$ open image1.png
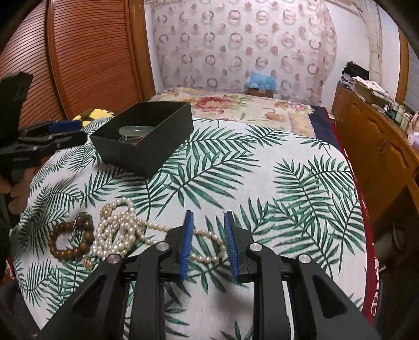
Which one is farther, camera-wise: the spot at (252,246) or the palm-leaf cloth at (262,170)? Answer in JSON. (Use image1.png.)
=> {"result": "palm-leaf cloth at (262,170)"}
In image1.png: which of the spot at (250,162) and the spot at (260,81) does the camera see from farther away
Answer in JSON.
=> {"result": "spot at (260,81)"}
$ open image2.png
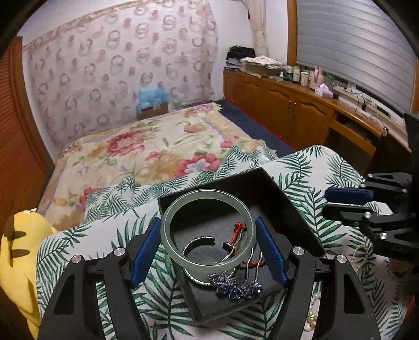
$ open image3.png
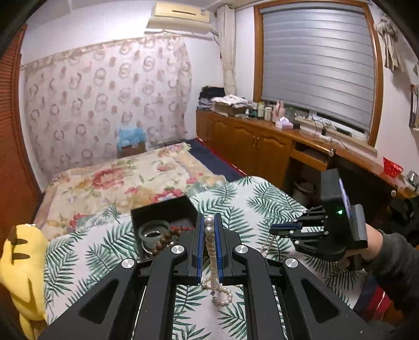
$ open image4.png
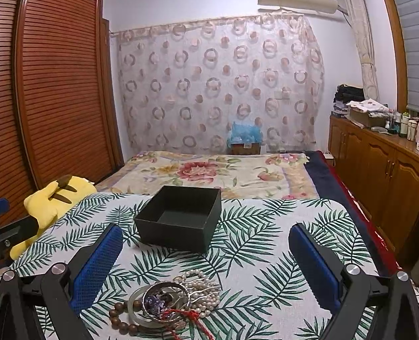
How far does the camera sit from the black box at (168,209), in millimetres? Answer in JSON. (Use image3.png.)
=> {"result_mm": 338}
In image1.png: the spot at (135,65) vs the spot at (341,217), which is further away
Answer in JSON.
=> {"result": "spot at (135,65)"}
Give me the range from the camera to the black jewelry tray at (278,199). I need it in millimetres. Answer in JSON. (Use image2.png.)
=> {"result_mm": 170}
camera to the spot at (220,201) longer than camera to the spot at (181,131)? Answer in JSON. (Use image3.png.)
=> {"result": false}
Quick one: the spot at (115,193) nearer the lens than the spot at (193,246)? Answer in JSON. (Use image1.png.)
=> {"result": false}
